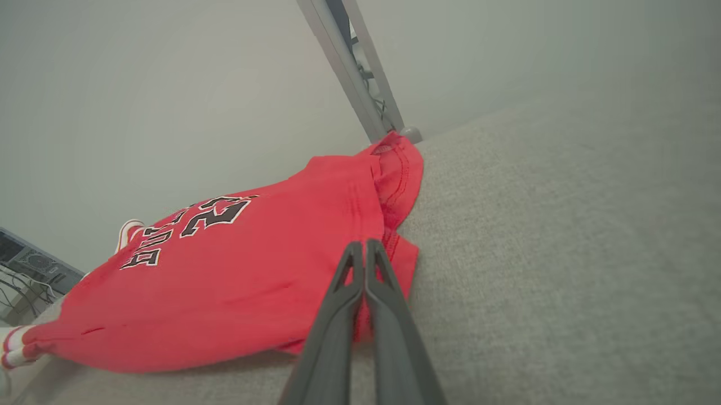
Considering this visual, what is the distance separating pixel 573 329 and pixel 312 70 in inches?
19.28

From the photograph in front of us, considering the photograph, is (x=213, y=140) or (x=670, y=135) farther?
(x=213, y=140)

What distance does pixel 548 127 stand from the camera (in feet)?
0.58

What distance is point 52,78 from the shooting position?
46.9cm

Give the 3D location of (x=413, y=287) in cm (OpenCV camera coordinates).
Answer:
(2.7, 3.2, 13.8)

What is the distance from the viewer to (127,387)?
182 mm

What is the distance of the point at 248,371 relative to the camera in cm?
14.7

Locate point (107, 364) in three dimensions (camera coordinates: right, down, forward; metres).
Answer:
(-0.157, 0.088, 0.166)

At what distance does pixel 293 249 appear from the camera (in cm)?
16.3

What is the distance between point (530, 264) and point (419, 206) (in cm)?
7.7

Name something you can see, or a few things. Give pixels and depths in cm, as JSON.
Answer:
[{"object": "garment", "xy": [241, 264], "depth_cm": 17.4}]

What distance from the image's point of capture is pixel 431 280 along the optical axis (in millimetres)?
135

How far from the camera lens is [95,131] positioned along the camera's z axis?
1.780 ft

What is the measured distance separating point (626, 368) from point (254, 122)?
1.880 ft

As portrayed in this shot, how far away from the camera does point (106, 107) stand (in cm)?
50.8

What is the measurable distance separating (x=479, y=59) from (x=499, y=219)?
373mm

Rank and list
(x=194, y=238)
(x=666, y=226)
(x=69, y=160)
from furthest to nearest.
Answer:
(x=69, y=160) → (x=194, y=238) → (x=666, y=226)

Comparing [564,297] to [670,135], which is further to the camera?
[670,135]
